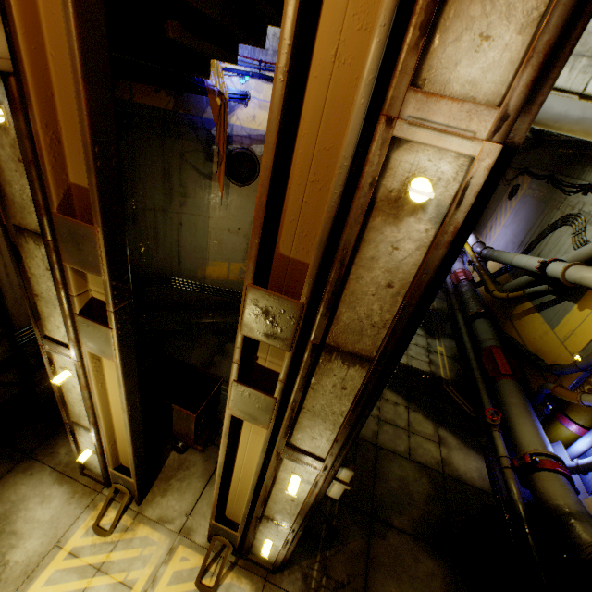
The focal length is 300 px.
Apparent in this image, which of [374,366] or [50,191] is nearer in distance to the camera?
[374,366]

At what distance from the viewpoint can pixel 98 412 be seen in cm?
378

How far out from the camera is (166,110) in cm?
586

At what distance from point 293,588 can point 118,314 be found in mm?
4785

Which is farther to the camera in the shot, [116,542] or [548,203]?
[548,203]

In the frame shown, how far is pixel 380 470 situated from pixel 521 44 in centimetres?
696

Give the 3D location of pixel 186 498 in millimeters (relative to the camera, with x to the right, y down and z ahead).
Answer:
(-1888, 3481, 5098)

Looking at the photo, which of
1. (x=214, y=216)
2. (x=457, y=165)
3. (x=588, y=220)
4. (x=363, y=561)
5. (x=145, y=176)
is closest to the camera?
(x=457, y=165)

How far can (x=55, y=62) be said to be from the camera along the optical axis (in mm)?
2008

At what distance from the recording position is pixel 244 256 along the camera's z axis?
8.16m

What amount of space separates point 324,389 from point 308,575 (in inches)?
162

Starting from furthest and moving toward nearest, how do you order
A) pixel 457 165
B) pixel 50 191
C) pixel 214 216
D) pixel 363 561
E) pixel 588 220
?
1. pixel 588 220
2. pixel 214 216
3. pixel 363 561
4. pixel 50 191
5. pixel 457 165

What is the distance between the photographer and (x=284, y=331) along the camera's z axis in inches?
88.0

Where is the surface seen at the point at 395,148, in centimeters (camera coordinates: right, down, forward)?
(52, -78, 156)

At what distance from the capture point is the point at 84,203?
2.50m

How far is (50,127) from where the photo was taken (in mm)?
2150

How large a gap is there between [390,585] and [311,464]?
3.66 metres

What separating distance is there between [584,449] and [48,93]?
11029 millimetres

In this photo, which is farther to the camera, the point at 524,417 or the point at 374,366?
the point at 524,417

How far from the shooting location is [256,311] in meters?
2.22

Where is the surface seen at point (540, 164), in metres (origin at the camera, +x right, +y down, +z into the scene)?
(11.21, -6.04, 13.56)

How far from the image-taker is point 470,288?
1377 centimetres

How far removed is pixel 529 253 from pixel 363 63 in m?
13.7
